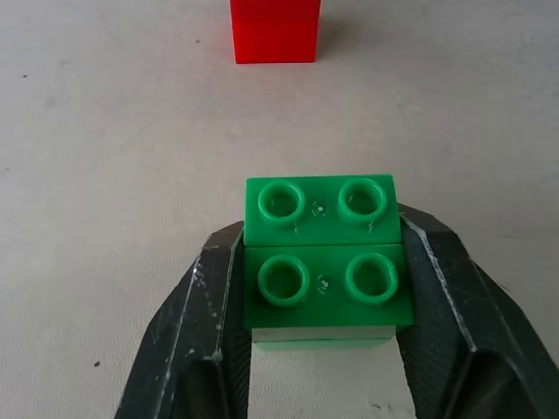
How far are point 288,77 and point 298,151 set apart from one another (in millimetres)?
34

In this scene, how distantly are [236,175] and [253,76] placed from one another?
0.045 m

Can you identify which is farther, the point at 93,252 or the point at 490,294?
the point at 93,252

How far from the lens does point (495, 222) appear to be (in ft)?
0.382

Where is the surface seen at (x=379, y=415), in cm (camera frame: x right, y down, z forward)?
(2.1, 4.4, 8.6)

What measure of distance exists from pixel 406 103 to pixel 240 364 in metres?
0.110

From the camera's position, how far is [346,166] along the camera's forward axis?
0.127 meters

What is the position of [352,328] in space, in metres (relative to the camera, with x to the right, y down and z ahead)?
(0.015, 0.024, 0.081)

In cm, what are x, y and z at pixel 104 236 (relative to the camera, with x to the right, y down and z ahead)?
(-5.2, 0.8, 12.0)

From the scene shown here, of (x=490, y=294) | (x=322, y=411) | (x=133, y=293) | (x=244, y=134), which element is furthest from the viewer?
(x=244, y=134)

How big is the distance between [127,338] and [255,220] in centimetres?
4.8

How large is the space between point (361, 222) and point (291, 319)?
24 millimetres

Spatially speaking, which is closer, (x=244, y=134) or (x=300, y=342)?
(x=300, y=342)

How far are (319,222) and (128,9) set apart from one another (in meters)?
0.137

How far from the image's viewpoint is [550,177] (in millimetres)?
131

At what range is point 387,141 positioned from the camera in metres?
0.136

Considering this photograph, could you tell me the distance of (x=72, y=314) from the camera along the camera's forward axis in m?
0.110

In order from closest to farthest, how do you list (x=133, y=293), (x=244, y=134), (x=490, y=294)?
(x=490, y=294) < (x=133, y=293) < (x=244, y=134)

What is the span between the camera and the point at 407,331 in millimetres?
81

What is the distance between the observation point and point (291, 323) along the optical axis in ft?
0.262

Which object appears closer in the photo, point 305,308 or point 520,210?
point 305,308

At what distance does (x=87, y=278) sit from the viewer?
0.115 meters

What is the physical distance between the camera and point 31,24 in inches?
6.34
